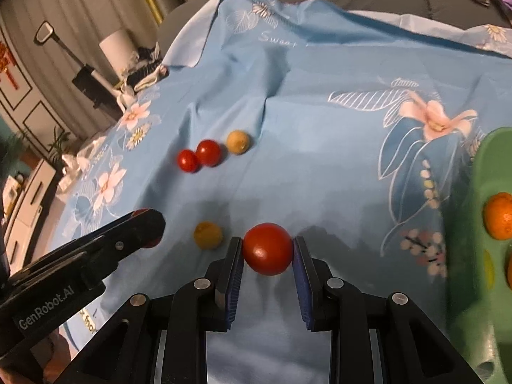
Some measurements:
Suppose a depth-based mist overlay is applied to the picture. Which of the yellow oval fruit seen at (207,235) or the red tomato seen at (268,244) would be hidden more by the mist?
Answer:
the yellow oval fruit
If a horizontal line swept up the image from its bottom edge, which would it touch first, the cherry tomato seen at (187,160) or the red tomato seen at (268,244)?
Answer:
the red tomato
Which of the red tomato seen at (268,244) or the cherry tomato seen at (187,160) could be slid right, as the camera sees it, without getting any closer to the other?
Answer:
the red tomato
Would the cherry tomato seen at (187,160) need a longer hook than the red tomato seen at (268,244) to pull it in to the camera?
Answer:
yes
